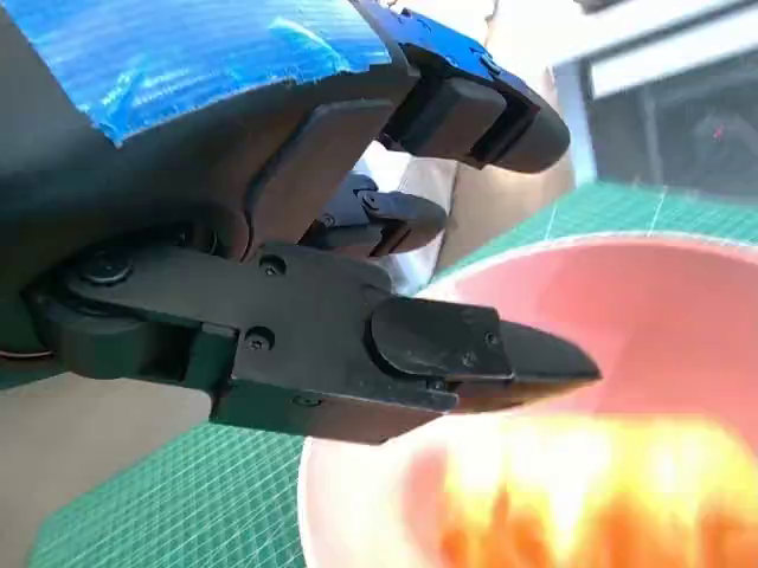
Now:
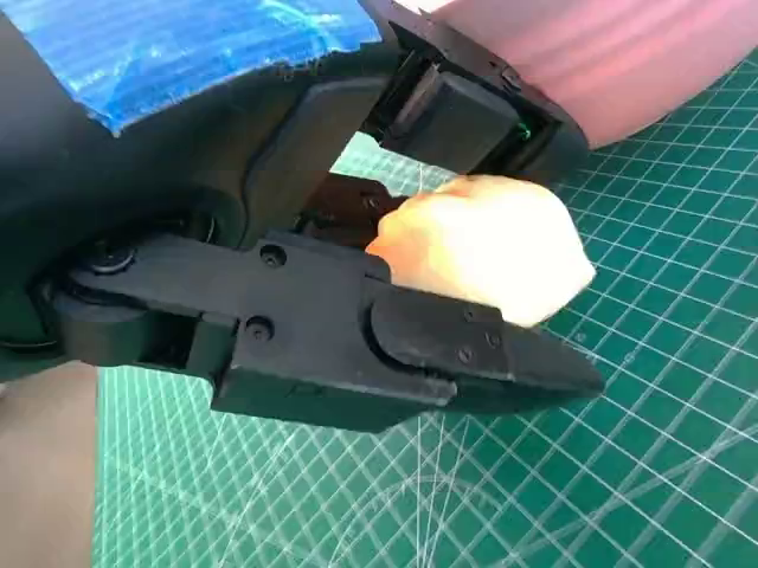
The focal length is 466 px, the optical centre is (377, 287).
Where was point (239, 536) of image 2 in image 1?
out of view
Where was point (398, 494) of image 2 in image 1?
out of view
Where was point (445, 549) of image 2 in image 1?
out of view
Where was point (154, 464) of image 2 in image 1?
out of view
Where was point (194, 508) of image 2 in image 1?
out of view
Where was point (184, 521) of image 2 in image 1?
out of view
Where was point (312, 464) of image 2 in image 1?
out of view
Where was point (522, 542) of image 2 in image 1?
out of view
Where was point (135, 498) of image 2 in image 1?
out of view
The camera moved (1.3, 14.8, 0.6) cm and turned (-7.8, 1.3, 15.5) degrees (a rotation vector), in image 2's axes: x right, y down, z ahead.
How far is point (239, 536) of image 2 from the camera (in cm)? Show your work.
Match in image 1: out of view, so can't triangulate
Estimated depth ≈ 17.3 cm
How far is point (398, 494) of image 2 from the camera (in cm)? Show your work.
Match in image 1: out of view, so can't triangulate
Estimated depth ≈ 14.4 cm
